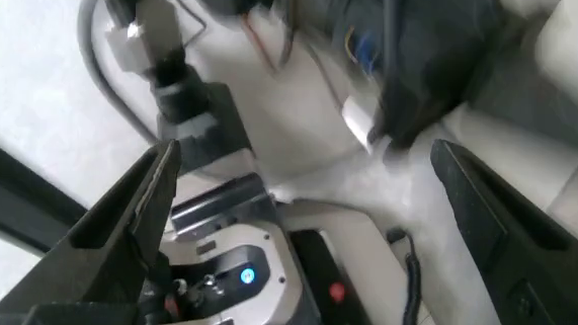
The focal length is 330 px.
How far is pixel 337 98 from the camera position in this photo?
2.818 ft

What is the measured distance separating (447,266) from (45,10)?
0.957 meters

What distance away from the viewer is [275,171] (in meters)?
1.016

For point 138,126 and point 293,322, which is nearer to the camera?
point 293,322

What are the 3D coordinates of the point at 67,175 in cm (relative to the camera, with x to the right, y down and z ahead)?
(-54.1, 3.2, 80.2)

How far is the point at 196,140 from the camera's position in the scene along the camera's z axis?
1.895 ft

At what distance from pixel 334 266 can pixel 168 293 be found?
34.5 centimetres

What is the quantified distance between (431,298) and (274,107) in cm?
56.6

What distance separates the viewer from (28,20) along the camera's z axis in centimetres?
57.1

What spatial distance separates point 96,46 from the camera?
0.622 metres

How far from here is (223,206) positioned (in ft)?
1.682

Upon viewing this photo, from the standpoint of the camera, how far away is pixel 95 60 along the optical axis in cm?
63.6

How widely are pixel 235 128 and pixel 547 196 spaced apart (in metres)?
0.567

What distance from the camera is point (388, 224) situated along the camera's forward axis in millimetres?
877

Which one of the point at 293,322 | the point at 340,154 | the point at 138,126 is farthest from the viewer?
the point at 340,154

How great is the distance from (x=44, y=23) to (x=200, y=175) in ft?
1.292

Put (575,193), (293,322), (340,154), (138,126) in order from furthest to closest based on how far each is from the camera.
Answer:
1. (340,154)
2. (138,126)
3. (575,193)
4. (293,322)

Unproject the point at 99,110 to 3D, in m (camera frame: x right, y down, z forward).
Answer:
(-0.405, -0.110, 0.703)

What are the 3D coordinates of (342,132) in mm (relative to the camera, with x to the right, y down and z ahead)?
(152, -86, 952)

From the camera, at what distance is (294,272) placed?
0.422 meters

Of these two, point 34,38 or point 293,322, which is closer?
point 293,322

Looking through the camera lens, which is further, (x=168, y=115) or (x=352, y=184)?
(x=352, y=184)

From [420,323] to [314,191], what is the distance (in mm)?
457
